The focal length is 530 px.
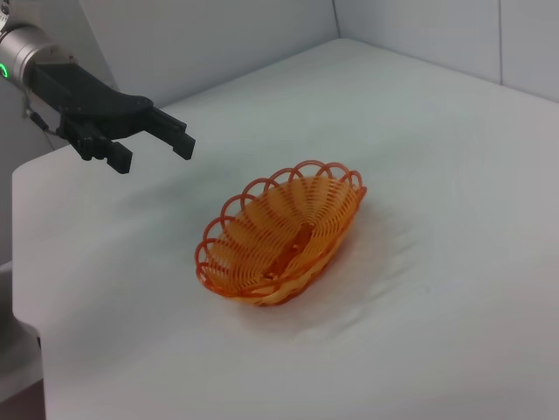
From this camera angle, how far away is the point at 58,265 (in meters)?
0.628

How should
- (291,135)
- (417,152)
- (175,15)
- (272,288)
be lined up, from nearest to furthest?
1. (272,288)
2. (417,152)
3. (291,135)
4. (175,15)

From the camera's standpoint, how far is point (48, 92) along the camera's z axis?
0.505 meters

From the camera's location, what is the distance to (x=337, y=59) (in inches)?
37.05

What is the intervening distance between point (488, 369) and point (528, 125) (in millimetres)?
331

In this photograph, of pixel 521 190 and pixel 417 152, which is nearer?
pixel 521 190

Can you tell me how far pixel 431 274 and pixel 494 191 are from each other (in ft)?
0.413

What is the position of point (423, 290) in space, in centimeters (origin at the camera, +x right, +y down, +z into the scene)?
(11.5, 6.6, 44.3)

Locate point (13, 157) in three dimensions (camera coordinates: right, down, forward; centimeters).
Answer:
(-66.3, -13.0, 130.3)

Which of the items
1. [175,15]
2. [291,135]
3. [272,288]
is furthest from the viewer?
[175,15]

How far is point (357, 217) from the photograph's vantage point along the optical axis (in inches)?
21.61

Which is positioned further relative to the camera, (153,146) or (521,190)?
(153,146)

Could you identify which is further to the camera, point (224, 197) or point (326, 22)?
point (326, 22)

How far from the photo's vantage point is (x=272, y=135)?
0.758 m

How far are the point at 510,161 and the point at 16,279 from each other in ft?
1.864

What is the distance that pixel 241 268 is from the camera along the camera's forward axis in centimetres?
50.5

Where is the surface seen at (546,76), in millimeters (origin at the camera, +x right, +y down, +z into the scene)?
(296, -153, 606)

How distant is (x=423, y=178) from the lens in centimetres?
57.0

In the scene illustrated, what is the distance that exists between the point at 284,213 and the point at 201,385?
196 millimetres

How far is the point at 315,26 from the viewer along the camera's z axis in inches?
40.03

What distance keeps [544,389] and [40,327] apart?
46.0 cm

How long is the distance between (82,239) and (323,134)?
33.9 cm

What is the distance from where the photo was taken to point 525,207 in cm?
49.0
